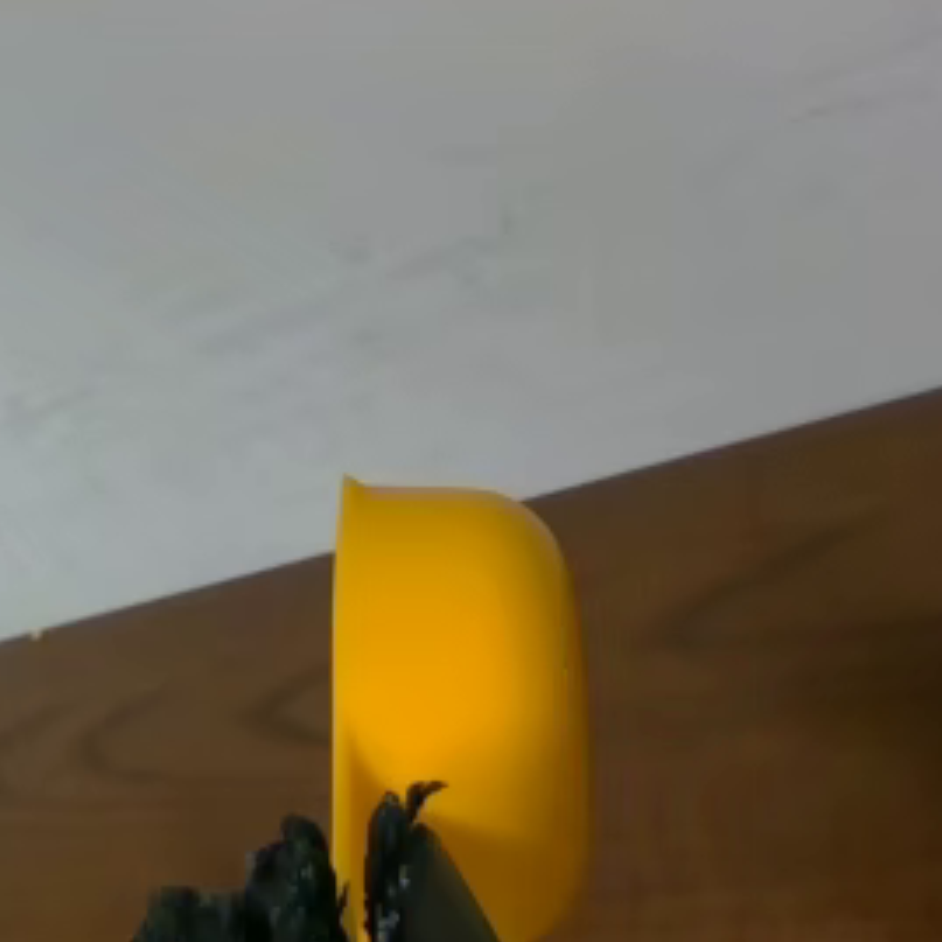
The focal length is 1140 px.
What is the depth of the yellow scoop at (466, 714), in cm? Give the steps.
Real size ≈ 2.6 cm
Edges: (334, 714), (586, 714)
Size in pixels = 586 - 334 = 252 px
Distance from the camera = focal length × real size / size in pixels = 1140 × 2.6 / 252 = 11.8 cm
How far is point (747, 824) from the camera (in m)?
0.39
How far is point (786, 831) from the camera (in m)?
0.38
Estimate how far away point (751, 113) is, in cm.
43.1
